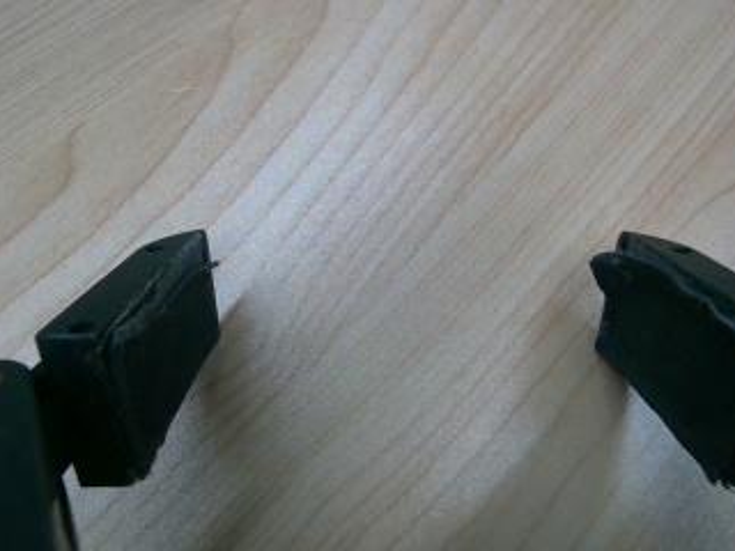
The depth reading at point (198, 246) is nine centimetres.
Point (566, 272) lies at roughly eleven centimetres from the camera.
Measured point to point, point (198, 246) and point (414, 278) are four centimetres apart.
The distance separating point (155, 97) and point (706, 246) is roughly fourteen centimetres.
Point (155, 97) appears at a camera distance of thirteen centimetres.
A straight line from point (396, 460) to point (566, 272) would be five centimetres long.
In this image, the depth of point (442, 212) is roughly eleven centimetres.
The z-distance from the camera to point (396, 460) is nine centimetres.
